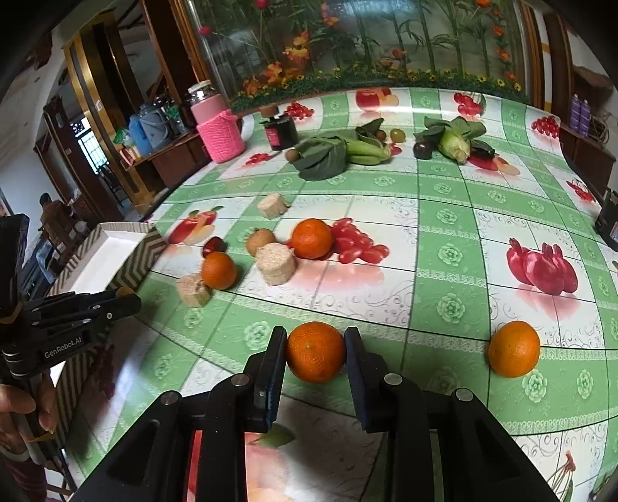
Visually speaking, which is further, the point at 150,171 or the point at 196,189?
the point at 150,171

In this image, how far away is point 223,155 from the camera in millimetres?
429

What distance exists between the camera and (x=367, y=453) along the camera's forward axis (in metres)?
0.097

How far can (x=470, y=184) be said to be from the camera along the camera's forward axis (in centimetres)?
21.8

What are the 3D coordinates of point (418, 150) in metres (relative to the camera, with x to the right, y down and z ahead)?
(0.146, -0.170, 0.269)

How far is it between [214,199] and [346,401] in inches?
12.60

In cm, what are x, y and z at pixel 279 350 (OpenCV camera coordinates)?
(-1.4, 3.4, 10.3)

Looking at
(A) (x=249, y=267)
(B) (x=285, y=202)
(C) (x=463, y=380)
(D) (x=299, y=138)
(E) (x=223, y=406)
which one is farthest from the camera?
(D) (x=299, y=138)

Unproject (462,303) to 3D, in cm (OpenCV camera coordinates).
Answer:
(10.4, 2.0, 13.9)

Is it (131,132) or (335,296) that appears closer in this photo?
(335,296)

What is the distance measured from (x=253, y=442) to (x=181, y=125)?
1738 millimetres

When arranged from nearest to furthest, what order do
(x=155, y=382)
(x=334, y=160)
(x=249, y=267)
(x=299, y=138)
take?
1. (x=155, y=382)
2. (x=249, y=267)
3. (x=334, y=160)
4. (x=299, y=138)

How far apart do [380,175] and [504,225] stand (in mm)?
155

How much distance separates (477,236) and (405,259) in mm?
77

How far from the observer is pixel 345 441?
10.4 centimetres

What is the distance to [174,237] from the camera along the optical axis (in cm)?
28.6

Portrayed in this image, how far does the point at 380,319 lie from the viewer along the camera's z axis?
149mm

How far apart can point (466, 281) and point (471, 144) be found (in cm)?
23.9

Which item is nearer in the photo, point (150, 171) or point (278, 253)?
point (278, 253)

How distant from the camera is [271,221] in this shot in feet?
0.807

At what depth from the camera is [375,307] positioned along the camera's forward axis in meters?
0.155

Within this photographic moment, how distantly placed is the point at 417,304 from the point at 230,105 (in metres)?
1.534

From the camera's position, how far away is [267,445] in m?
0.109
